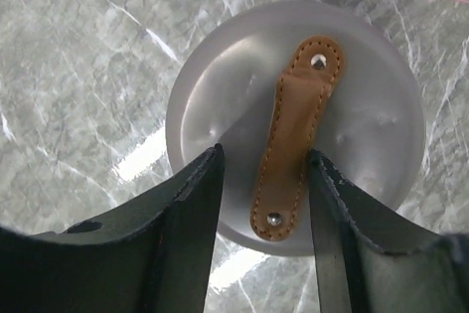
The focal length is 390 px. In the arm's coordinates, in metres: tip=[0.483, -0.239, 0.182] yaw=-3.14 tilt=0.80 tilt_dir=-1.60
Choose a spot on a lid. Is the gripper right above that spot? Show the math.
Lid: at (214, 98)
Where the gripper would land: (265, 156)
Error right in the image ≈ -0.020 m
Error up in the image ≈ 0.021 m
Image right, in the arm's axes = (cos(yaw), sin(yaw)) = (cos(-3.14), sin(-3.14)) = (-1.000, -0.002)
Image up, in the arm's axes = (-sin(yaw), cos(yaw)) = (0.002, -1.000)
Move = error right × image right + error up × image up = -0.020 × (-1.000, -0.002) + 0.021 × (0.002, -1.000) = (0.020, -0.021) m
Goal = tip + move = (0.483, -0.239) + (0.020, -0.021) = (0.503, -0.260) m
Length of the move = √(0.020² + (-0.021)²) = 0.029 m
Lined up (within 0.02 m)? 0.029 ≥ 0.02, so no
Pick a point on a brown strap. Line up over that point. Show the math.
Brown strap: at (297, 119)
Where the gripper would land: (265, 156)
Error right in the image ≈ 0.011 m
Error up in the image ≈ 0.015 m
Image right, in the arm's axes = (cos(yaw), sin(yaw)) = (cos(-3.14), sin(-3.14)) = (-1.000, -0.002)
Image up, in the arm's axes = (-sin(yaw), cos(yaw)) = (0.002, -1.000)
Move = error right × image right + error up × image up = 0.011 × (-1.000, -0.002) + 0.015 × (0.002, -1.000) = (-0.011, -0.015) m
Goal = tip + move = (0.483, -0.239) + (-0.011, -0.015) = (0.472, -0.254) m
Length of the move = √((-0.011)² + (-0.015)²) = 0.019 m
Lined up already (within 0.02 m)? 0.019 < 0.02, so yes
